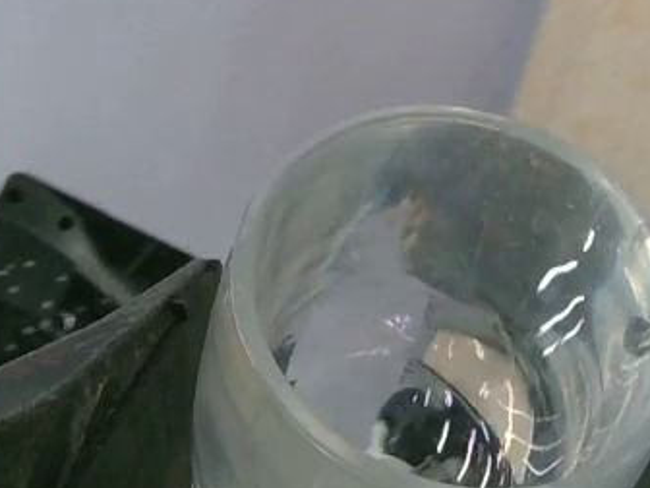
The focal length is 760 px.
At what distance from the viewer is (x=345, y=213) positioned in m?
0.135

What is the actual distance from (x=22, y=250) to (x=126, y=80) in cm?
39.4

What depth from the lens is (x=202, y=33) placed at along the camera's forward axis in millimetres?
752

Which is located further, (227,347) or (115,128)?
(115,128)

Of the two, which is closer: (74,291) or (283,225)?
(283,225)

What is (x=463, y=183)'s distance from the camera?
0.133 metres

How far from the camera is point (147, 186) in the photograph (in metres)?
0.799

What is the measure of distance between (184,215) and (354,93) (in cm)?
21.9

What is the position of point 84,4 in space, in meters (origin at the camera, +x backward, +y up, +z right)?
(-0.720, 0.222, -0.222)

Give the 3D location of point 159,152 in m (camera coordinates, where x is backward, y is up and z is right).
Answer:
(-0.788, 0.094, -0.164)

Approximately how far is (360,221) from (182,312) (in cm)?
3.5

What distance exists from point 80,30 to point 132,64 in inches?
2.17

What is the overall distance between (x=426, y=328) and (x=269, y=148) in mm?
672

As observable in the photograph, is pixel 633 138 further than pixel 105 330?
Yes

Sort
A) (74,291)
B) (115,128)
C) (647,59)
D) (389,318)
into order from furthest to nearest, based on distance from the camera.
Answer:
(115,128)
(647,59)
(74,291)
(389,318)

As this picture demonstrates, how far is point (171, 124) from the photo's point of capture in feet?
2.557

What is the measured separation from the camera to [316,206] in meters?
0.130

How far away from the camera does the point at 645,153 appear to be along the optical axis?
1.846 feet

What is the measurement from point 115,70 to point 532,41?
42.1cm

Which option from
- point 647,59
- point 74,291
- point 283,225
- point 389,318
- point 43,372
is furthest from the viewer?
point 647,59

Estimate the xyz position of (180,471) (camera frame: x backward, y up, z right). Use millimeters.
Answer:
(-121, -34, -21)

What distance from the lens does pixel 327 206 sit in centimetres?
13.2

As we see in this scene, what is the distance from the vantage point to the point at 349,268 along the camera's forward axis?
144mm
